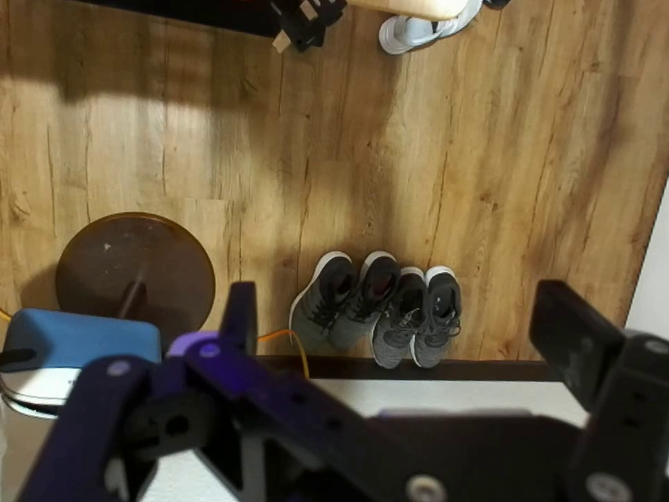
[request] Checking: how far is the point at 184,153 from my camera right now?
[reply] Maybe 50.0 in.
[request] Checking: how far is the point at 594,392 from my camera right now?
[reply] Maybe 5.3 in.
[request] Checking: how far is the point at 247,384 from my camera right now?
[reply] Maybe 3.9 in.
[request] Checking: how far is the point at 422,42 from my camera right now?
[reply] Maybe 47.2 in.
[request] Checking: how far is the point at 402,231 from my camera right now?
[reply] Maybe 56.9 in.
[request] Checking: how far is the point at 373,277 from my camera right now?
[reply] Maybe 54.0 in.
